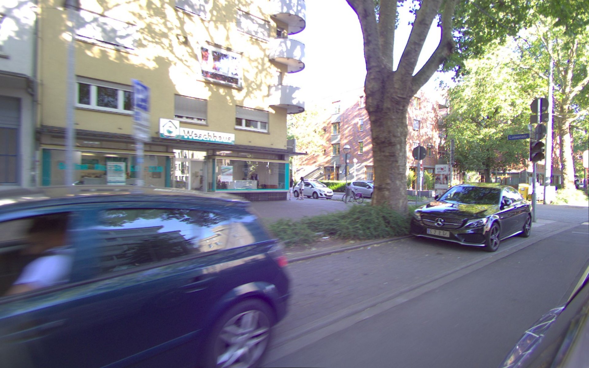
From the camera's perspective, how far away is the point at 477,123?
46677mm

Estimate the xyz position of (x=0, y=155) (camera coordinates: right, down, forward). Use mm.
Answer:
(-10857, -917, 11396)

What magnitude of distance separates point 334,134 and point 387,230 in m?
38.1

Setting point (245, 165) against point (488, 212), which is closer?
point (488, 212)

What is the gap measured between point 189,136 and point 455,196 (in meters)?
11.8

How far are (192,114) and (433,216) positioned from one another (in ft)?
42.5

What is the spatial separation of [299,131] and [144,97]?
37.2 m

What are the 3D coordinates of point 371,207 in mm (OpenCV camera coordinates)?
(2168, 702, 8142)

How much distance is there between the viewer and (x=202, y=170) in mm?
17575

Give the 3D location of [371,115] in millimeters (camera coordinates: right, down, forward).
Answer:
(2238, -1718, 8382)

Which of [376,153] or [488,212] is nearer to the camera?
[488,212]

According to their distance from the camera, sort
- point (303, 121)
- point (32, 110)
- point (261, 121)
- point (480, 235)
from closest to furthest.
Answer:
point (480, 235), point (32, 110), point (261, 121), point (303, 121)

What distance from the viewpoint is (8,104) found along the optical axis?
11.5 m

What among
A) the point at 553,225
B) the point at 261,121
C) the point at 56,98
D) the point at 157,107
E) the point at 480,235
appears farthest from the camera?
the point at 261,121

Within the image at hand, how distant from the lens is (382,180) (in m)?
8.32

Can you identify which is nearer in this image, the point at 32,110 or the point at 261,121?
the point at 32,110

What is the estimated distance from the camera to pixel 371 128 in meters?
8.46

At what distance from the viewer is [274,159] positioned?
18.9 m

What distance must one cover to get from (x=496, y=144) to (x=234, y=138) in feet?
113

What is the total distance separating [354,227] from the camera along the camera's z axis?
746 cm

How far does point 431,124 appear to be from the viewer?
43579mm

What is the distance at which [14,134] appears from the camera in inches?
459

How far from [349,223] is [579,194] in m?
24.8
